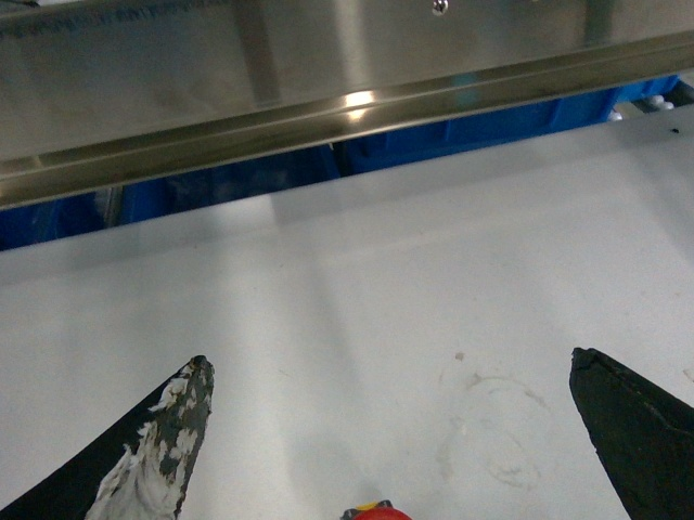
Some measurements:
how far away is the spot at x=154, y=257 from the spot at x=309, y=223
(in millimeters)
about 119 mm
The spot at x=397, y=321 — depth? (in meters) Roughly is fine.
about 0.30 m
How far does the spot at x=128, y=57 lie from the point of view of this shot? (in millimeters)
about 209 mm
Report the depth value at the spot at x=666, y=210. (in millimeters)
about 350 mm
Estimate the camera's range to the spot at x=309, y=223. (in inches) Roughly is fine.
about 13 in
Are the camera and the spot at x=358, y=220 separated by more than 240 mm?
yes
